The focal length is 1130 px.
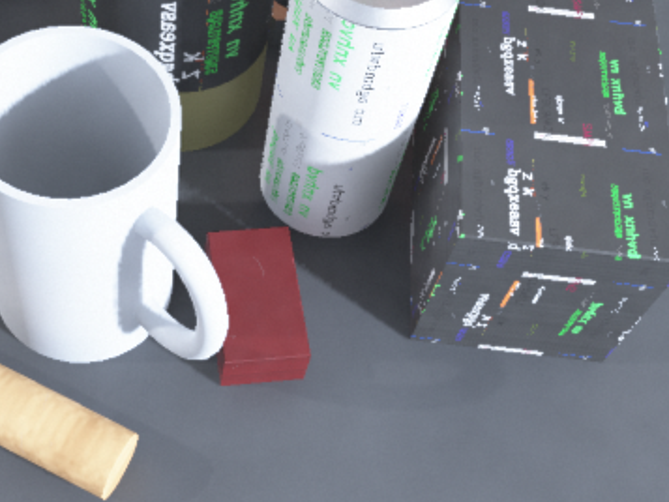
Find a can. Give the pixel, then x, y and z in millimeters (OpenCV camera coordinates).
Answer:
(355, 62), at (6, -59, 357)

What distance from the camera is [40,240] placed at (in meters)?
0.34

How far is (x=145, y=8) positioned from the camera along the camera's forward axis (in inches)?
15.40

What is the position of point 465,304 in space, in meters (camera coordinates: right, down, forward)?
(0.046, 0.019, 0.410)

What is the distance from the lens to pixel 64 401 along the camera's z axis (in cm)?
38.2

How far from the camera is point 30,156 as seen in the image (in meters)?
0.40

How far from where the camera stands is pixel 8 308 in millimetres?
394

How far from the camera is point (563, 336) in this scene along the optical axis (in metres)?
0.43

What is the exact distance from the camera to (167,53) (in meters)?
0.41

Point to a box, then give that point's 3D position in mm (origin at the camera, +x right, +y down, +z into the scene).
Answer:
[544,102], at (73, -52, 403)

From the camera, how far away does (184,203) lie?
0.45 meters
